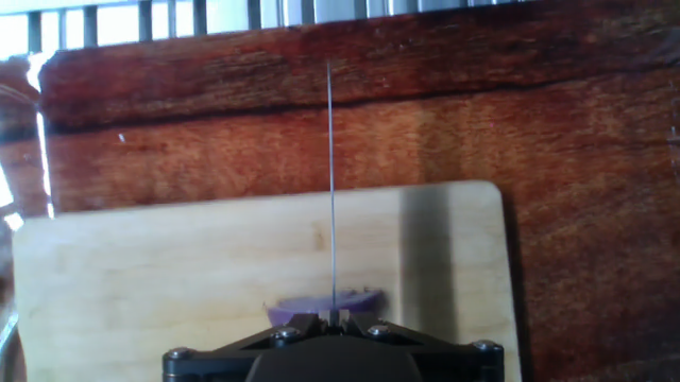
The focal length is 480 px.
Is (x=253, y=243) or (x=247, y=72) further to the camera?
(x=247, y=72)

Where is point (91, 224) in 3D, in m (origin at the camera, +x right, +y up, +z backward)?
(-0.169, -0.025, -0.324)

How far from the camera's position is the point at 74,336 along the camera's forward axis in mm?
318

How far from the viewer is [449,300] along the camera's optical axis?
331 millimetres

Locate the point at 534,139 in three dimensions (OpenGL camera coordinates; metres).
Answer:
(0.144, 0.035, -0.361)

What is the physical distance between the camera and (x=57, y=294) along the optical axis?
31.9 centimetres

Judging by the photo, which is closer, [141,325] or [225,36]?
[141,325]

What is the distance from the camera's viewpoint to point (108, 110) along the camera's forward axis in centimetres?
34.8

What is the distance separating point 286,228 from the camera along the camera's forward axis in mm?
330

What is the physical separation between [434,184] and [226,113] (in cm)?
16.1

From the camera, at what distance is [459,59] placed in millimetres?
363

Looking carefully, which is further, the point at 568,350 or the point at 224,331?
the point at 568,350

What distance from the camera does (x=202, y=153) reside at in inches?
13.73

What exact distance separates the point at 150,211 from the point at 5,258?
110mm

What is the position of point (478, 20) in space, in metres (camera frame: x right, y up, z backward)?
(0.103, 0.126, -0.366)

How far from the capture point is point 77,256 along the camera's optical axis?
32.2cm

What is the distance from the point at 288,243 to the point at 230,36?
0.523 ft

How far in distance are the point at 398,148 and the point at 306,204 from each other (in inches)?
3.21

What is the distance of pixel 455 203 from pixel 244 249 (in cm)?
14.9

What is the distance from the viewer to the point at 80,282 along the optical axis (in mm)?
320

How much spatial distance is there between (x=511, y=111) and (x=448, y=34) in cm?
7.5
